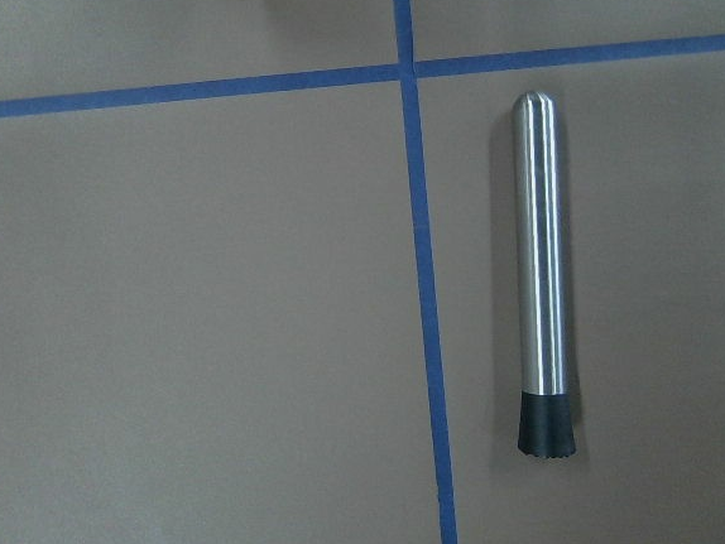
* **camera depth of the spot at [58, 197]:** 34.9 cm
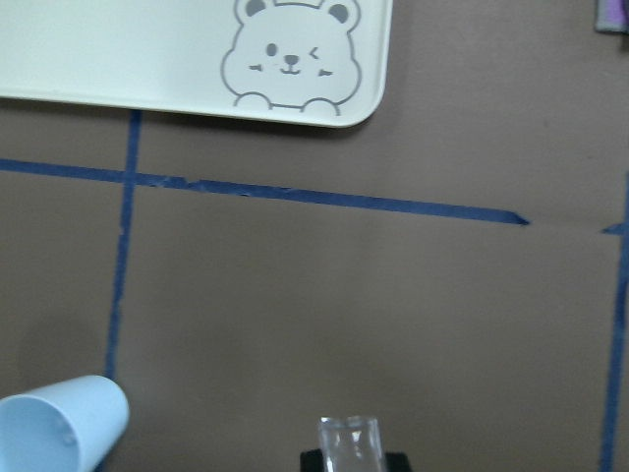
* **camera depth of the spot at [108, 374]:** 37.5 cm
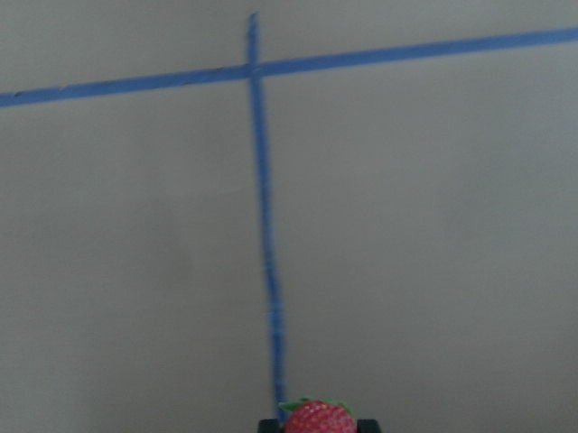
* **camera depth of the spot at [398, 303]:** 30.1 cm
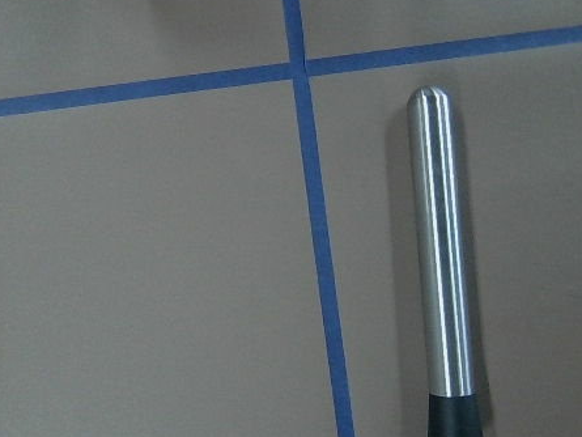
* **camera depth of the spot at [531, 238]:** 36.7 cm
